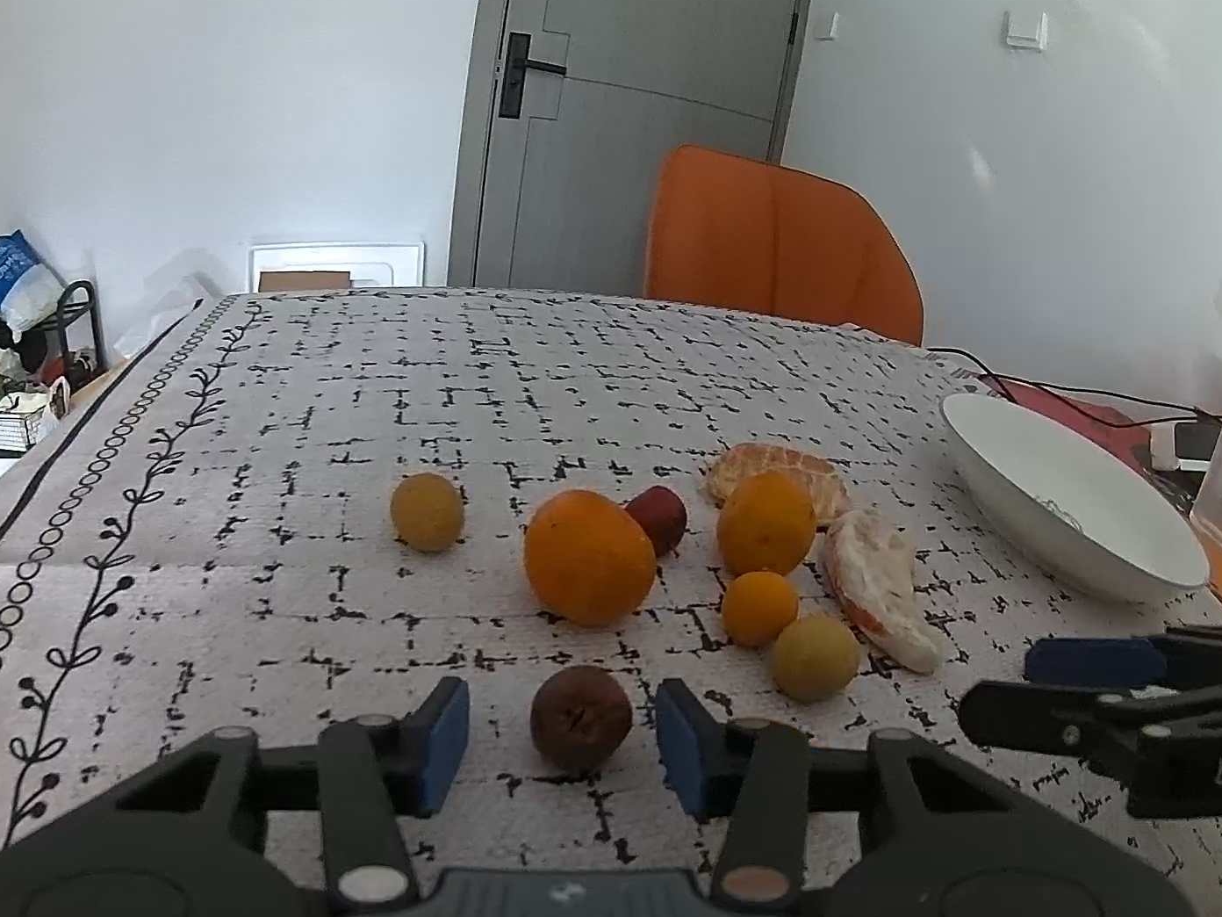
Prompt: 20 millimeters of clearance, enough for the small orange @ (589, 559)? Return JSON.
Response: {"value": false}

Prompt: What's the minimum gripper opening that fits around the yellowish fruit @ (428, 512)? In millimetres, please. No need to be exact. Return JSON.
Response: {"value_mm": 25}

